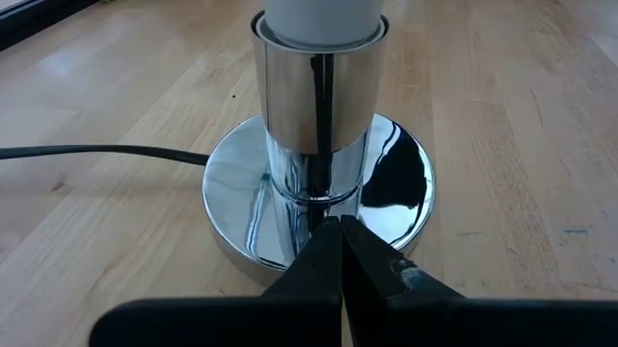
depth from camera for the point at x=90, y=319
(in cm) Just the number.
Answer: 11.8
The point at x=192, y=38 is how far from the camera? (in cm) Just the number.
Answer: 28.5
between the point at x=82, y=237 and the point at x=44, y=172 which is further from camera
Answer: point at x=44, y=172
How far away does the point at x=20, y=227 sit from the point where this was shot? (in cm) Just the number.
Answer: 14.6
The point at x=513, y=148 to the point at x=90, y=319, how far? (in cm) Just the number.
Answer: 21.5
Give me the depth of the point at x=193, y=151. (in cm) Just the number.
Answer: 18.4
